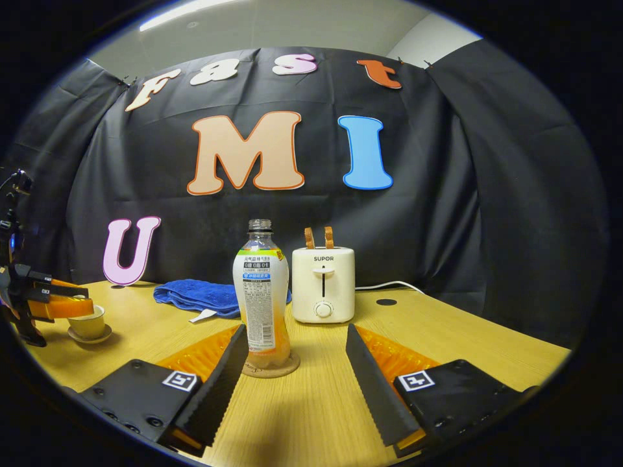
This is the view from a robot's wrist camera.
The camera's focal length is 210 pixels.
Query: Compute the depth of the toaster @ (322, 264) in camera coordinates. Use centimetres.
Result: About 38.6cm.
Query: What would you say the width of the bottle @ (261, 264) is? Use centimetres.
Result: That'd be about 5.5cm.
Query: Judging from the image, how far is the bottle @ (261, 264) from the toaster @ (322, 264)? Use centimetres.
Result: Looks like 19.6cm.
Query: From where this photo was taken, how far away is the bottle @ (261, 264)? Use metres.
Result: 0.209m, roughly.
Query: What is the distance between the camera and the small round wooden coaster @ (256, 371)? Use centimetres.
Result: Depth: 21.1cm.
